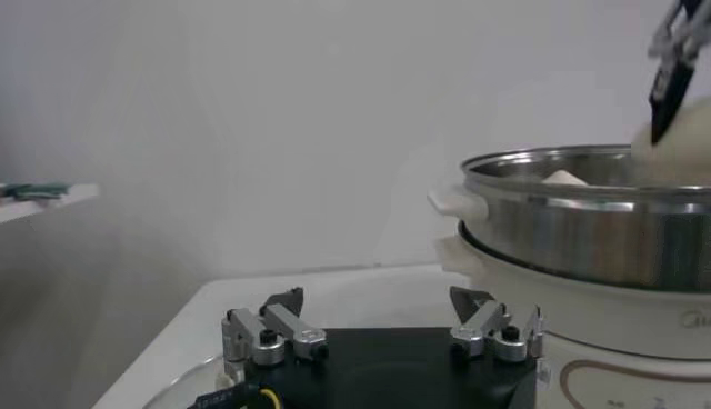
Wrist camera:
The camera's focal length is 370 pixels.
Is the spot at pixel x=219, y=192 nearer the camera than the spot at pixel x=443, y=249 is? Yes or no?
no

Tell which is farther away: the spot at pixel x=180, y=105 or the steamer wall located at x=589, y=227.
Measured from the camera, the farther of the spot at pixel x=180, y=105 and the steamer wall located at x=589, y=227 is the spot at pixel x=180, y=105.

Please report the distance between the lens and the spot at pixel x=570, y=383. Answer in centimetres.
In this image, the depth of the spot at pixel x=570, y=383 is roughly 28.8 cm.

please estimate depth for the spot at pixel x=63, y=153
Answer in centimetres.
The camera is separated from the spot at pixel x=63, y=153 by 62.4 cm.

